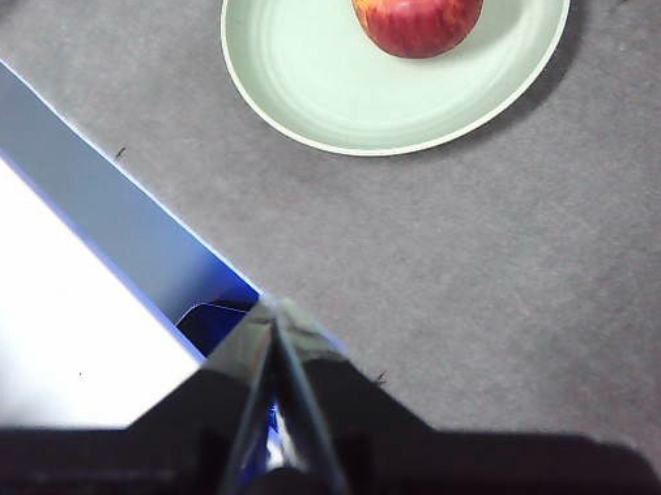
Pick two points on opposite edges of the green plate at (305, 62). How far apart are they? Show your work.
Physical size ~ 19.5 cm
Edge pixels: (221, 23), (564, 23)
Size in pixels = 564 - 221 = 343 px
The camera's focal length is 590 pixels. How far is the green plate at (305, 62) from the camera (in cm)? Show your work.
Depth = focal length * physical size / size in pixels = 590 * 19.5 / 343 = 33.5 cm
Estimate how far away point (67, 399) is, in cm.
35.6
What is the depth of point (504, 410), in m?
0.284
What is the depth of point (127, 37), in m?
0.417
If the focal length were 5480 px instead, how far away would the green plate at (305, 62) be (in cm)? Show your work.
Depth = focal length * physical size / size in pixels = 5480 * 19.5 / 343 = 311.5 cm
